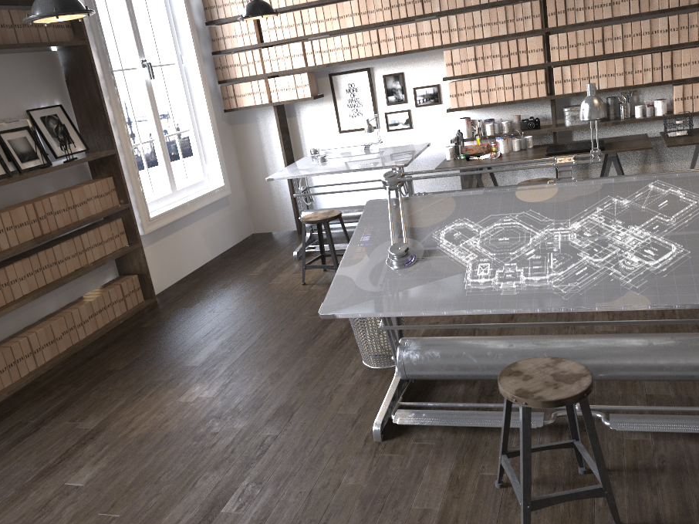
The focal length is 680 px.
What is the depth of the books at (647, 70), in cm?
556.2
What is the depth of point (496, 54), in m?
5.846
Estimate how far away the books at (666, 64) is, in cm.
551.3
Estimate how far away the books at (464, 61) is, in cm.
597.3
